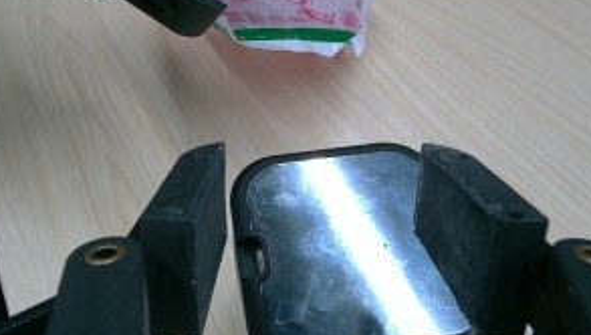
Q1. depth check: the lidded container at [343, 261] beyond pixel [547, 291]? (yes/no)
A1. Yes

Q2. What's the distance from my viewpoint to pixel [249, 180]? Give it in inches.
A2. 6.1 inches

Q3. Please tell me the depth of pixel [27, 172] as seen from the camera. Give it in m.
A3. 0.245 meters

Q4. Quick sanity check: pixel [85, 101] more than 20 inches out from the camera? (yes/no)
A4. No

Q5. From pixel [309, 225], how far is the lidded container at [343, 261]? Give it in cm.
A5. 1.6 centimeters

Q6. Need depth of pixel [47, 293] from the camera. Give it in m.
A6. 0.208 meters

